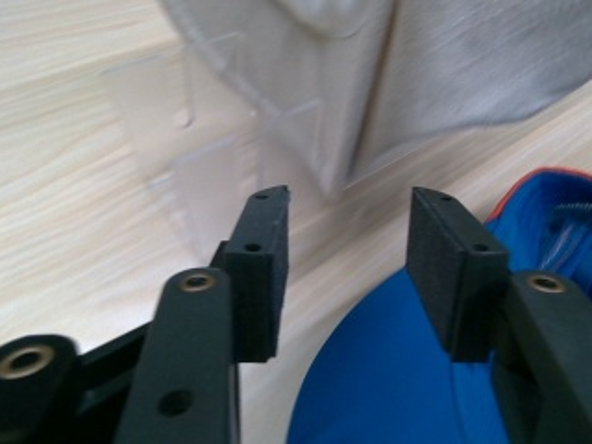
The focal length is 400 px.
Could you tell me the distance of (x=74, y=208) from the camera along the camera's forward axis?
8.39 inches

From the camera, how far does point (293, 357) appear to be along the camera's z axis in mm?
166

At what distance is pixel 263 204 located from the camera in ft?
0.337

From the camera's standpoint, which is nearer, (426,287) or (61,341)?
(61,341)

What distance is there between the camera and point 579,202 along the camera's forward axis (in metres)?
0.185

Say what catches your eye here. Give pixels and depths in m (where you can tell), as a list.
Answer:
- white cap (485, 56)
- blue cap (579, 248): 0.171 m
- clear plastic stand (208, 100)

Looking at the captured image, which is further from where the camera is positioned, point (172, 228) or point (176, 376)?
point (172, 228)

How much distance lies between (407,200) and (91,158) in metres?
0.180

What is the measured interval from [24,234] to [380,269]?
17.3cm

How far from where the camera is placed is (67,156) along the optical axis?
23.6cm

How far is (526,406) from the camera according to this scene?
0.067m

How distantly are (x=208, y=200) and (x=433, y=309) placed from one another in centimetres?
10.0

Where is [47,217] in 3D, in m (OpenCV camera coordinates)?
(-0.124, -0.002, 0.209)

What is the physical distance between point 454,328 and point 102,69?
29.6cm

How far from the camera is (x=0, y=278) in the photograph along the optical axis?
7.40 inches

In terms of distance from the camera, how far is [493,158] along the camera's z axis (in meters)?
0.241

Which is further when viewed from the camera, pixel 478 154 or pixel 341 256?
pixel 478 154

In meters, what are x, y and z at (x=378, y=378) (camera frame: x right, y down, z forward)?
(0.032, 0.061, 0.154)
